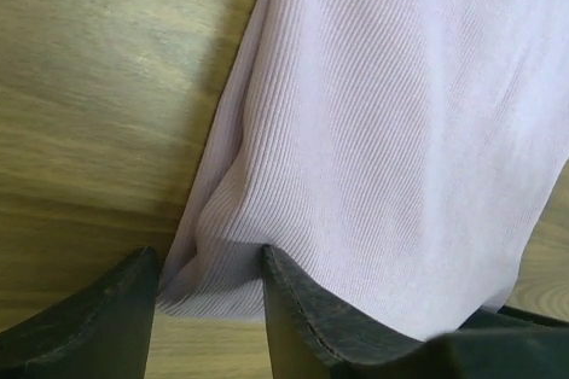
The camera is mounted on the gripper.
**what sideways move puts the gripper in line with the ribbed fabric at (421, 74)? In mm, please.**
Right 74 millimeters.

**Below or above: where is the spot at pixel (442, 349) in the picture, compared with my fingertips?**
Below.

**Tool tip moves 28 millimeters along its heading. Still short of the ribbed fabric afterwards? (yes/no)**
Yes.

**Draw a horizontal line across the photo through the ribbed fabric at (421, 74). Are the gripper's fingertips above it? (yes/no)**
No.

